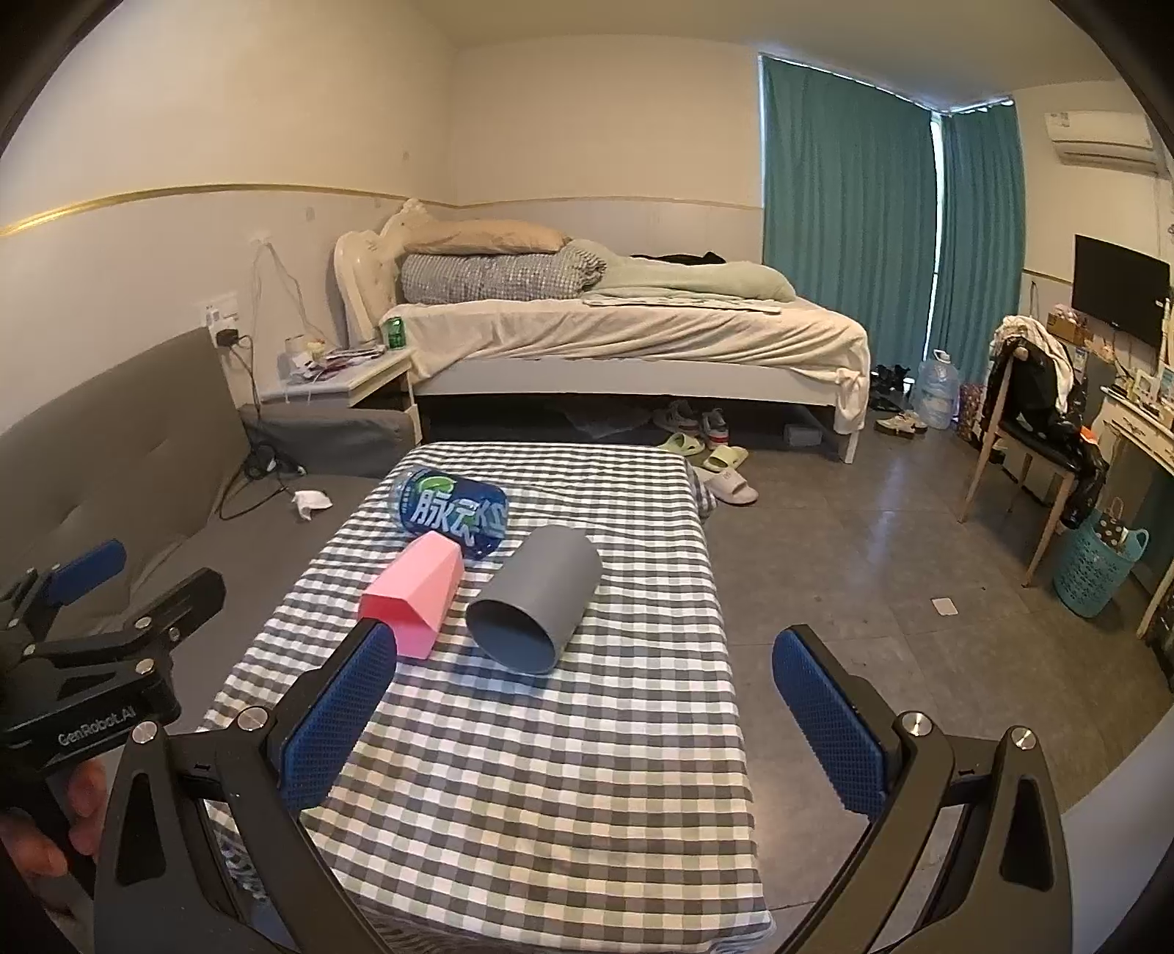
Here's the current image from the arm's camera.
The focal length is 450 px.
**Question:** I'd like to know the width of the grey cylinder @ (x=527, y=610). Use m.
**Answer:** 0.066m

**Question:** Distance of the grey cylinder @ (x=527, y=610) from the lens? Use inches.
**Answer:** 10.9in

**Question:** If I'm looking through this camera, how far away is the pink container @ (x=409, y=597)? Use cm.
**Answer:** 29.3cm

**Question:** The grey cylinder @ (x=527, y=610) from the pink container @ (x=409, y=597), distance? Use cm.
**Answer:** 8.8cm

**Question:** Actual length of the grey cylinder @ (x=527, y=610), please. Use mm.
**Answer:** 115mm

